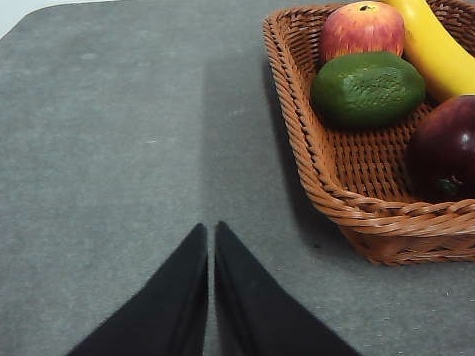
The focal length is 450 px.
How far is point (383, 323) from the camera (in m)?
0.226
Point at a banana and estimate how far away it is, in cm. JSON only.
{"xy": [434, 37], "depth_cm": 37.1}
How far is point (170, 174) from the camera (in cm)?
33.6
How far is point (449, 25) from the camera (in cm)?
42.5
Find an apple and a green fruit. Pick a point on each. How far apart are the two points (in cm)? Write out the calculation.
Apple: at (363, 30), depth ≈ 36.2 cm
Green fruit: at (369, 90), depth ≈ 31.6 cm
Difference in the image plane ≈ 5.3 cm
Depth difference = 36.2 - 31.6 = 4.6 cm
Total distance = sqrt(difference in the image plane^2 + depth difference^2) = sqrt(5.3^2 + 4.6^2) = 7.0 cm
